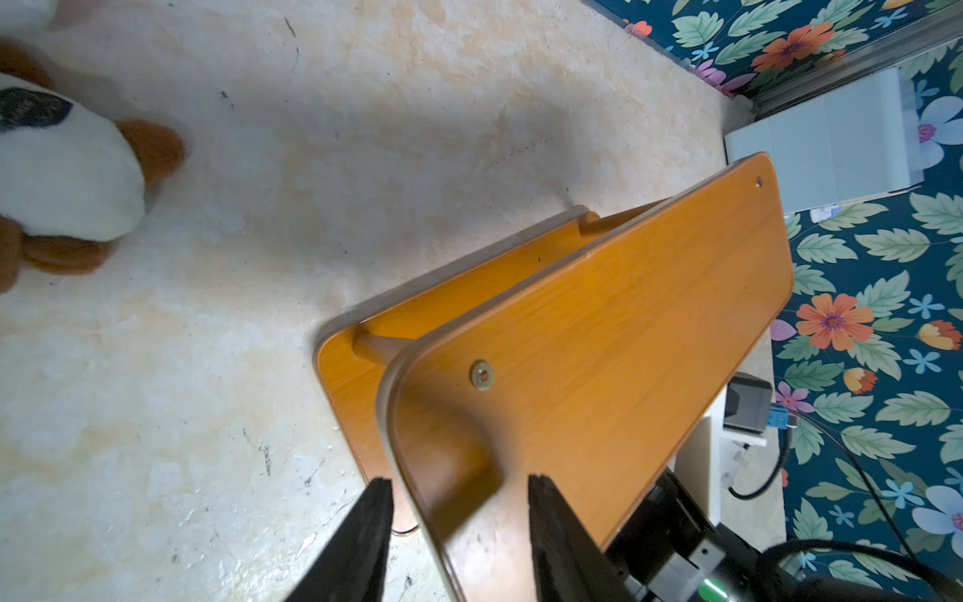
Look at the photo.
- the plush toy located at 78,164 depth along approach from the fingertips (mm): 86
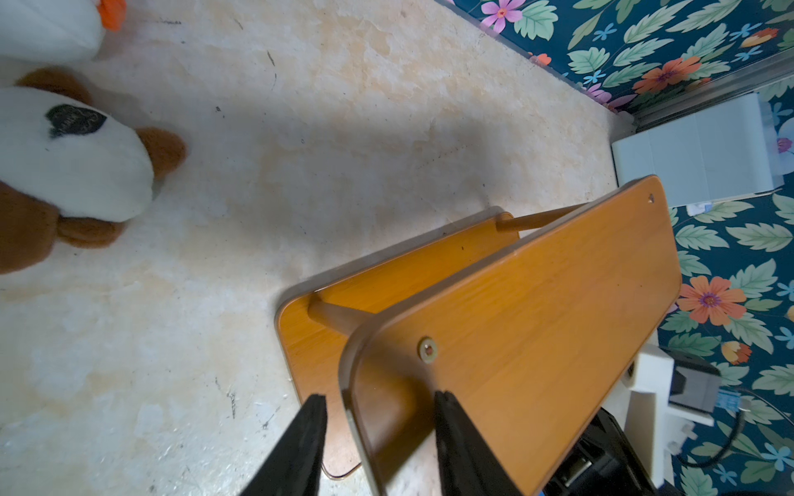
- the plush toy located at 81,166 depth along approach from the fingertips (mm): 80
